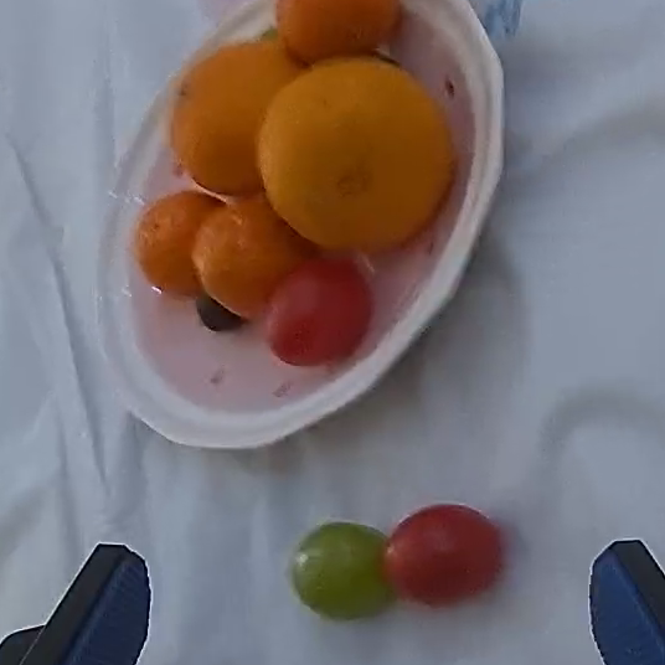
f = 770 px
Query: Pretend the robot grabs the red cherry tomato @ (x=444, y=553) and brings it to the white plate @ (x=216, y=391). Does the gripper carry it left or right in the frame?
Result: left
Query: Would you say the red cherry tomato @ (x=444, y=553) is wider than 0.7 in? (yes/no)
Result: Yes.
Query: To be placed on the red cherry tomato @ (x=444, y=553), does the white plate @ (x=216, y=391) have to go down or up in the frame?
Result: down
